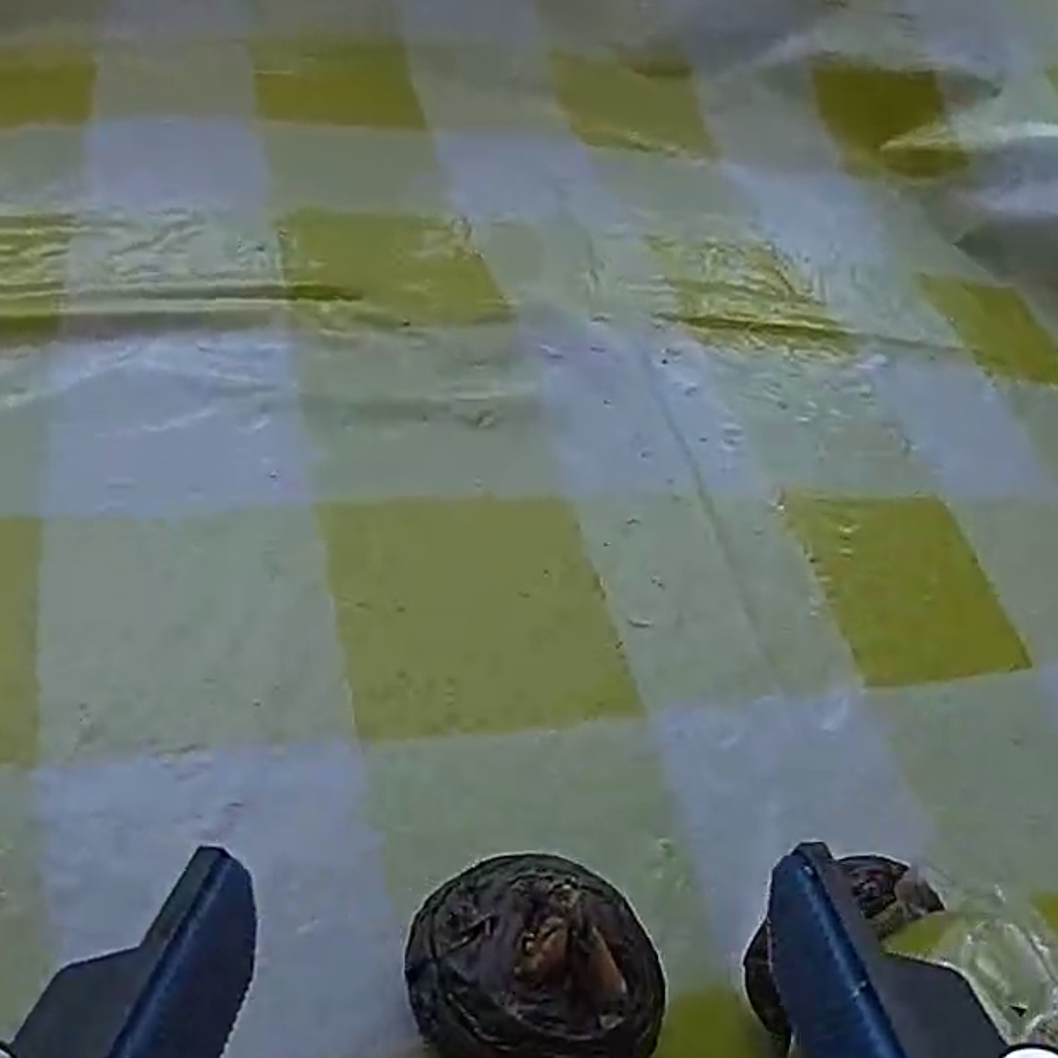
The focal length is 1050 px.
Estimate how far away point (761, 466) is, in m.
0.26
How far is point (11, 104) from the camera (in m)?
0.28
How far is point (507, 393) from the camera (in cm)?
24.9
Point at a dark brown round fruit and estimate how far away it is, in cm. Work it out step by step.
Pixel: (529, 966)
Edges: (405, 977), (664, 977)
Span in pixels = 664 - 405 = 259 px
True span ≈ 3.9 cm
Depth = focal length · true span / span in pixels = 1050 · 3.9 / 259 = 15.8 cm
